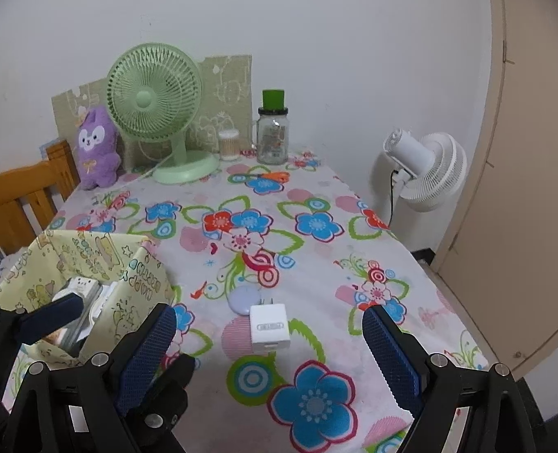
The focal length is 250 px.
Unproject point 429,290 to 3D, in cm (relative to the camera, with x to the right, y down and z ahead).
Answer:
(21.3, 8.8, 30.3)

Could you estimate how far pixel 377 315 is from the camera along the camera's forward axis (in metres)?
0.10

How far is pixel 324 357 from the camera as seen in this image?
0.764ft

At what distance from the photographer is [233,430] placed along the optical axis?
0.548 ft

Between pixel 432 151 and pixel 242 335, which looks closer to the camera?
pixel 242 335

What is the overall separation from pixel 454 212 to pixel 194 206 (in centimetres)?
128.6

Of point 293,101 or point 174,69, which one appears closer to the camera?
point 174,69

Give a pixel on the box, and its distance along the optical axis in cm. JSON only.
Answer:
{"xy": [119, 285], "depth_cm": 18.0}

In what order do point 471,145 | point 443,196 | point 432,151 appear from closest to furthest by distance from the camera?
point 443,196 < point 432,151 < point 471,145

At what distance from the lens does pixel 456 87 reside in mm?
722

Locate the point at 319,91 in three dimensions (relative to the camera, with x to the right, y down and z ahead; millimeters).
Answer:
(123, -400, 668)

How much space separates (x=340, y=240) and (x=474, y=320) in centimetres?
125.5

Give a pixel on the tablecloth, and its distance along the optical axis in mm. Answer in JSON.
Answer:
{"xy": [311, 219], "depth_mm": 430}

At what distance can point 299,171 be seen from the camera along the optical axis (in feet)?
1.93

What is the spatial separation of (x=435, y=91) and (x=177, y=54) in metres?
0.89

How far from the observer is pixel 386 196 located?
0.97 m

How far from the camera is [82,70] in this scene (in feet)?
1.40

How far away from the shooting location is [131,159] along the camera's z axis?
0.63 meters

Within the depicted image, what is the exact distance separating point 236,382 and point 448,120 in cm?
113.5
